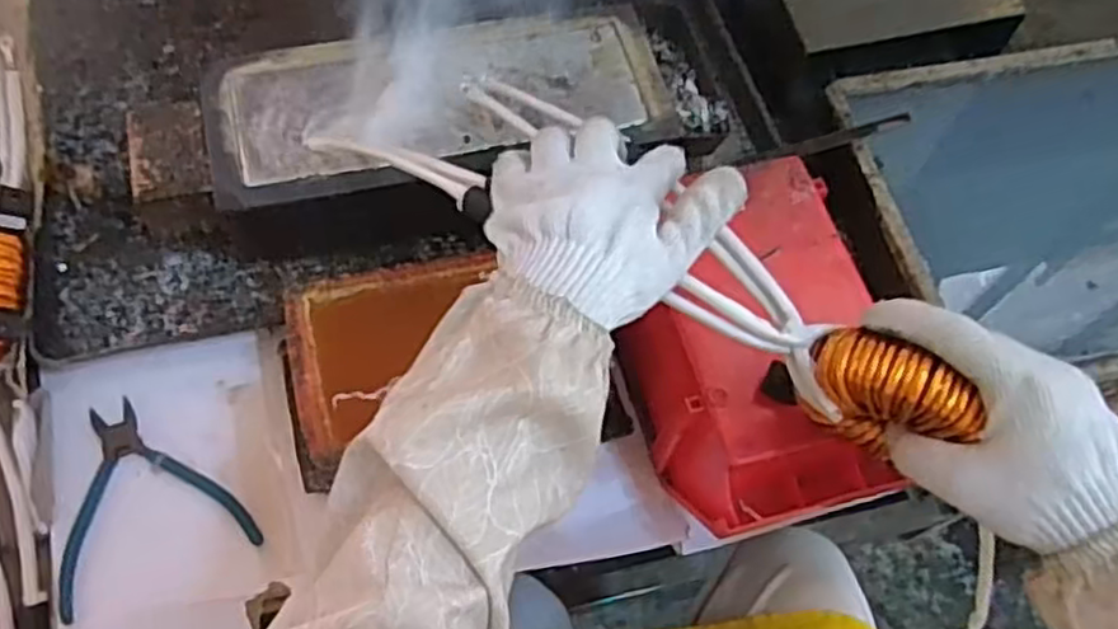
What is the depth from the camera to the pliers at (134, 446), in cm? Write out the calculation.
Opposite edges: (58, 617), (263, 533)
Physical span parallel to the image plane: about 14.9 cm
Span in the image = sqrt((263 - 58)^2 + (617 - 533)^2) = 222 px
Focal length: about 870 px
Distance = focal length * physical span / span in the image = 870 * 14.9 / 222 = 58.4 cm
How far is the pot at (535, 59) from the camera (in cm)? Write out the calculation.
Opposite edges: (216, 197), (717, 139)
Physical span parallel to the image plane: about 39.2 cm
Span in the image = sqrt((717 - 216)^2 + (197 - 139)^2) = 504 px
Distance = focal length * physical span / span in the image = 870 * 39.2 / 504 = 67.7 cm
